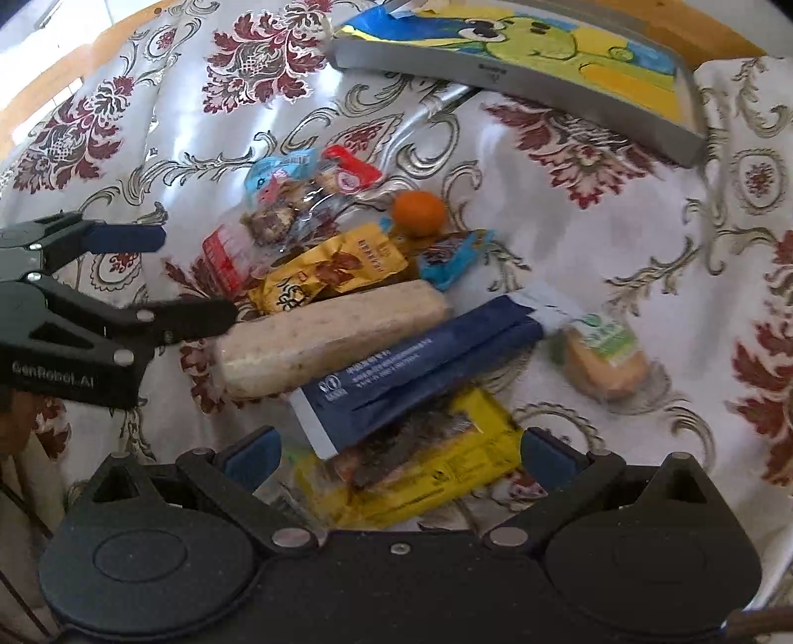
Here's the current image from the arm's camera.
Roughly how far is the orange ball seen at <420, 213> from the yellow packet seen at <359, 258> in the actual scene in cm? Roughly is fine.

about 5 centimeters

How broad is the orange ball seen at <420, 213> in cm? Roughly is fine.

about 4 centimeters

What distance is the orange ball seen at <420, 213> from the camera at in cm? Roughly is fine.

about 25 centimeters

